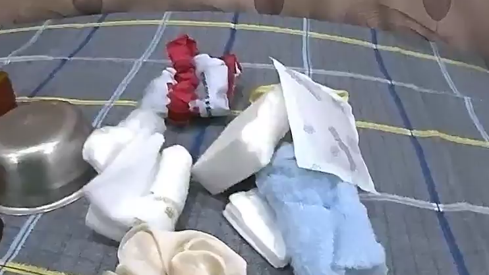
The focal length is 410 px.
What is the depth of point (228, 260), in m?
0.220
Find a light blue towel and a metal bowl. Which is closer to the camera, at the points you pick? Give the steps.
Light blue towel: at (336, 253), depth ≈ 22.0 cm
Metal bowl: at (31, 170), depth ≈ 28.7 cm
Depths: 22.0 < 28.7
Answer: light blue towel
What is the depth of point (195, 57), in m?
0.405
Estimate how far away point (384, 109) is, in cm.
41.3
